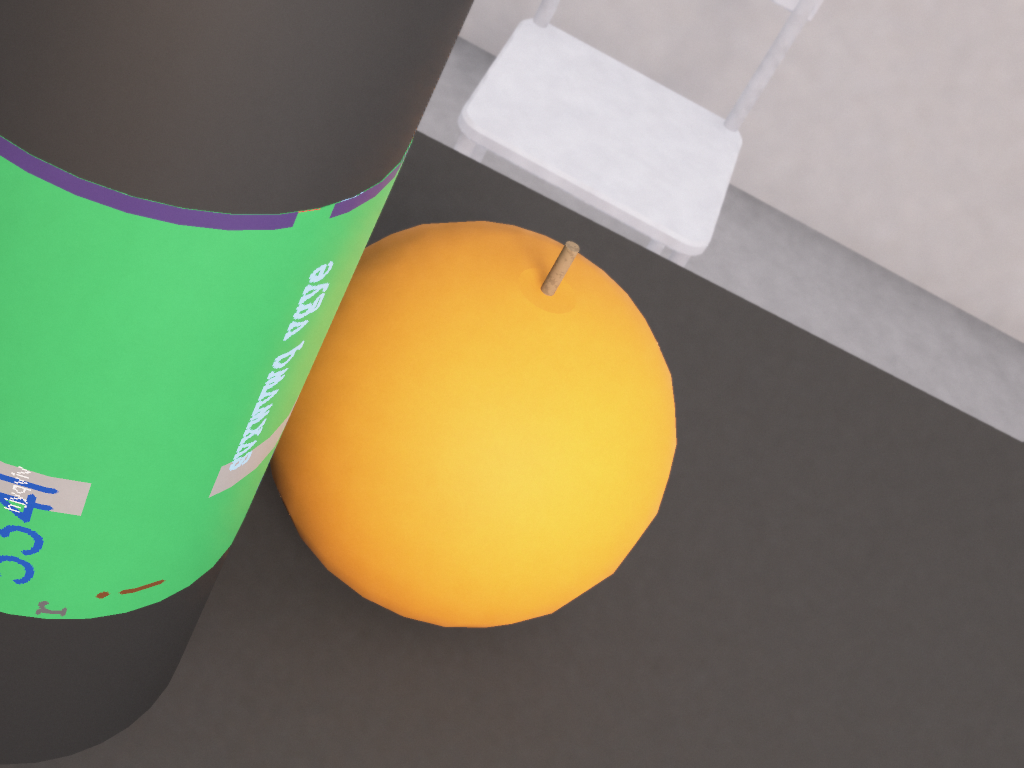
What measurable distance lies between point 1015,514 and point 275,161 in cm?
27.7

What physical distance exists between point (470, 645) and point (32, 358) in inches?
5.16

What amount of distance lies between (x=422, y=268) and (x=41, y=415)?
0.086m

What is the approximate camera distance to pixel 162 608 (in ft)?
0.683

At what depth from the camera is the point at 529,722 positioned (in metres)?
0.267

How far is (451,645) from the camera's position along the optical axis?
27.2 cm

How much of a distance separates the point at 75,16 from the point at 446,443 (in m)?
0.108

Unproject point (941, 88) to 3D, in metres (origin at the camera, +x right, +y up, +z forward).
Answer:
(0.911, 0.627, 3.086)

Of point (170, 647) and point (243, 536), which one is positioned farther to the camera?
point (243, 536)

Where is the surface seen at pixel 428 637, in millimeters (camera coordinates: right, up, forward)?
(-16, -47, 271)

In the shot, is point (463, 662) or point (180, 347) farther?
point (463, 662)

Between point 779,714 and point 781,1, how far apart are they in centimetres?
225.2

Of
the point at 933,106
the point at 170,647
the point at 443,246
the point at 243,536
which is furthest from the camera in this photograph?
the point at 933,106

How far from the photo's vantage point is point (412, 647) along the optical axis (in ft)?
0.879

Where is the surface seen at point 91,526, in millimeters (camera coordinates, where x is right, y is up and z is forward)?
(-53, -18, 184)

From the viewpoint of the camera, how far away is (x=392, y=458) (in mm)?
230

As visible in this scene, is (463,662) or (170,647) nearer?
(170,647)

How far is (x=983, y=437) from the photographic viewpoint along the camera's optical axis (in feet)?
1.281

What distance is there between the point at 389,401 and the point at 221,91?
0.097 meters

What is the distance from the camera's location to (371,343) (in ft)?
0.768

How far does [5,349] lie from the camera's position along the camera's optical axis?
0.162 meters

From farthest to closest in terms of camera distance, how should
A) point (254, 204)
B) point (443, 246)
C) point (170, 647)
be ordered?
1. point (443, 246)
2. point (170, 647)
3. point (254, 204)

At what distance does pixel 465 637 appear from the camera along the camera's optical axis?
10.81 inches
